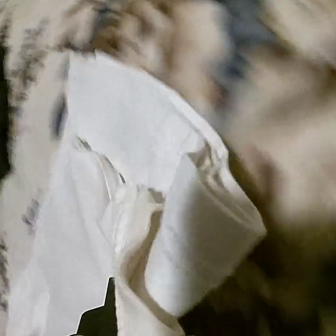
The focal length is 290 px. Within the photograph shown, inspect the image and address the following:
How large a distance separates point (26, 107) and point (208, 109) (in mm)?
322

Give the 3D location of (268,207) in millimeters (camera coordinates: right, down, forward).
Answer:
(50, 18, 134)

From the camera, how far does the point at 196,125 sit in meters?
0.157

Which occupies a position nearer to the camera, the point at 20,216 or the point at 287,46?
the point at 287,46

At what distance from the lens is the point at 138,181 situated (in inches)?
6.98

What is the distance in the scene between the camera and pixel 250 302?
0.135 metres

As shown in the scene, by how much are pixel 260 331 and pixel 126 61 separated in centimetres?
20.7

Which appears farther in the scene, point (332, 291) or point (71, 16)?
point (71, 16)

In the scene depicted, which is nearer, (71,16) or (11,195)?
(71,16)

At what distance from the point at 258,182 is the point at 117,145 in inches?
4.05

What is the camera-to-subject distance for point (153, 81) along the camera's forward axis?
182mm

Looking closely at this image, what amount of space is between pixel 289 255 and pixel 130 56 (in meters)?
0.178

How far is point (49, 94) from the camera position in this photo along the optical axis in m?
0.320

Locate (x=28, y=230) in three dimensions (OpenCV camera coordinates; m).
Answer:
(-0.194, 0.084, 0.361)

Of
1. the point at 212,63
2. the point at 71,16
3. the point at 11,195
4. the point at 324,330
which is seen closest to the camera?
the point at 324,330

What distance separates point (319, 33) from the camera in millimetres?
116

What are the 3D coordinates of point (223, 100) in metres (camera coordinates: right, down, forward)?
(0.031, -0.038, 0.154)

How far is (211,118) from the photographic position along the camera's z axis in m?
0.159

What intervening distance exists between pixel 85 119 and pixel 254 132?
0.470 ft

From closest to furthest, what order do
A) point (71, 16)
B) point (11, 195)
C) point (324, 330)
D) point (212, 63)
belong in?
point (324, 330), point (212, 63), point (71, 16), point (11, 195)

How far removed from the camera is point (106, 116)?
212 millimetres

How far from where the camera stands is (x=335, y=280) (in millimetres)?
108

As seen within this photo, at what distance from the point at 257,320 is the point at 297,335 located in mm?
25
